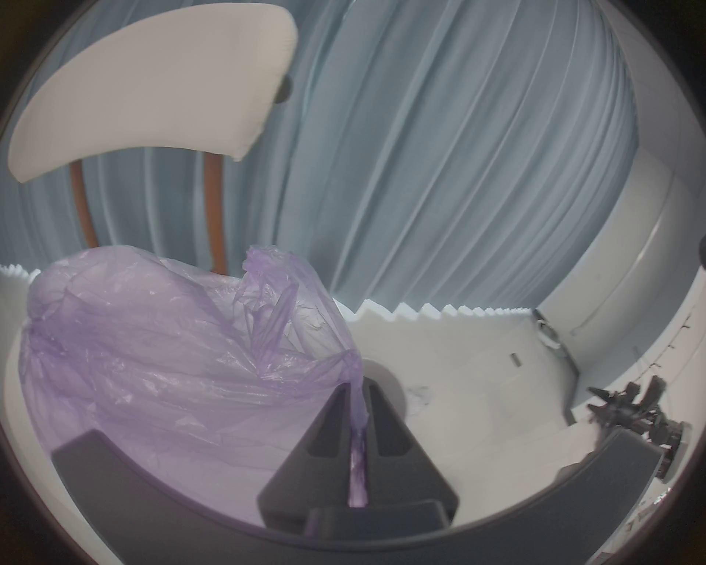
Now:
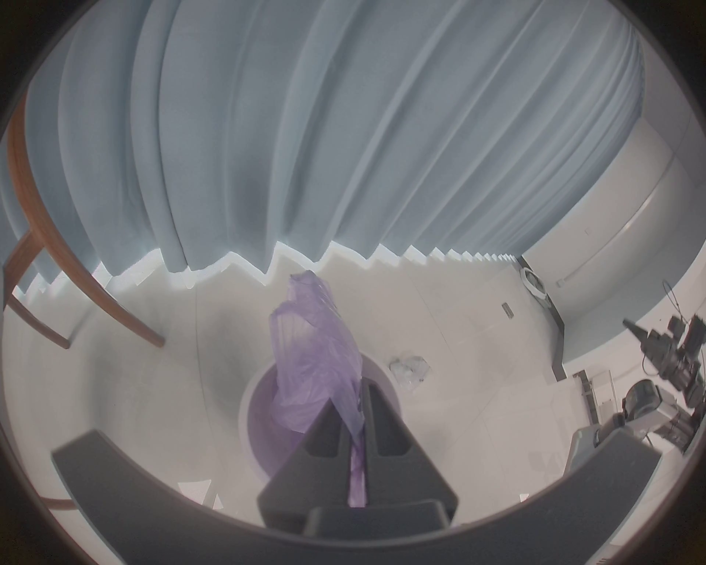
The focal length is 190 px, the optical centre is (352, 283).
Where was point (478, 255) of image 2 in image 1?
[489, 310]
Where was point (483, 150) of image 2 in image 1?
[478, 233]
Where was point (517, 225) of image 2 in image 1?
[524, 282]
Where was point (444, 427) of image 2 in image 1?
[445, 447]
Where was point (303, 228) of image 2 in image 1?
[348, 288]
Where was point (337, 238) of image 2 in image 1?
[371, 297]
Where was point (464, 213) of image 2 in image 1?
[469, 278]
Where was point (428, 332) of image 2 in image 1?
[436, 372]
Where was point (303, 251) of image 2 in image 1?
[345, 304]
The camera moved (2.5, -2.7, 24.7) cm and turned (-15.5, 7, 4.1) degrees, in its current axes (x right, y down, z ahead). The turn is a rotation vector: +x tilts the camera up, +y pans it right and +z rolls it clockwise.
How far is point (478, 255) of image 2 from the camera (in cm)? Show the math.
Same point in image 1: (489, 310)
Lens distortion: too large to triangulate
Estimated depth ≈ 136.5 cm
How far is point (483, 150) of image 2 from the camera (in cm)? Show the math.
Same point in image 1: (478, 233)
Lens distortion: too large to triangulate
Estimated depth ≈ 44.1 cm
